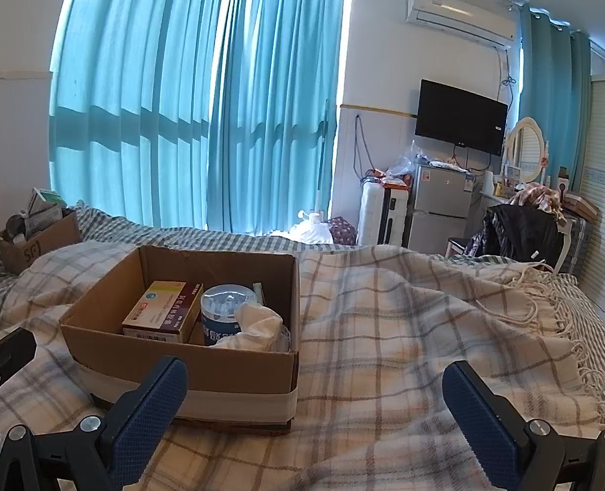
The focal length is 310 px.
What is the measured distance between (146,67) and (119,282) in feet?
4.546

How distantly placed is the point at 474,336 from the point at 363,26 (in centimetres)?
231.8

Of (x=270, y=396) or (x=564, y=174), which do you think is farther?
(x=564, y=174)

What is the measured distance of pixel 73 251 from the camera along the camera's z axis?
0.468 m

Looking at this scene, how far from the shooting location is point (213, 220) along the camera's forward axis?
2.418m

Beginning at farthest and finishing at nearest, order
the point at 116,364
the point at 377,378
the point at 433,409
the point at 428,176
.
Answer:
1. the point at 428,176
2. the point at 377,378
3. the point at 433,409
4. the point at 116,364

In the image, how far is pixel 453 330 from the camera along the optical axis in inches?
12.40

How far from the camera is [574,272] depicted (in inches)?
68.15

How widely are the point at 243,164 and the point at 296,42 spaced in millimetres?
1064

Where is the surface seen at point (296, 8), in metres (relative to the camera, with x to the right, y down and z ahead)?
(-0.071, -1.882, 1.890)

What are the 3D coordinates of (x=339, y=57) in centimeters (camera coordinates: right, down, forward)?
(26.3, -145.5, 202.7)

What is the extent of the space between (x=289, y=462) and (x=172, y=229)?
680 mm

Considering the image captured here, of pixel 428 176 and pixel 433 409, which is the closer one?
pixel 433 409

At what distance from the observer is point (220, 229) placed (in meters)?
2.454

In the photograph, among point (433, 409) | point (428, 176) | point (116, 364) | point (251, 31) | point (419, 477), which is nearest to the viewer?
point (419, 477)

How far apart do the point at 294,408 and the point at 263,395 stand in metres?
0.037

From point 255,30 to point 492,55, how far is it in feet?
6.136

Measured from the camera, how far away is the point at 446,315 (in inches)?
13.21

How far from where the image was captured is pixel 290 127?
2.219 meters

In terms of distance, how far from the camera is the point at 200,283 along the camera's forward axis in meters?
0.386

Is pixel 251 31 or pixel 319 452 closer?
pixel 319 452

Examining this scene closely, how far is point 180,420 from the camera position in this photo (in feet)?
0.805

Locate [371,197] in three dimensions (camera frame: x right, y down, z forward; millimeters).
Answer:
(420, -297, 1842)
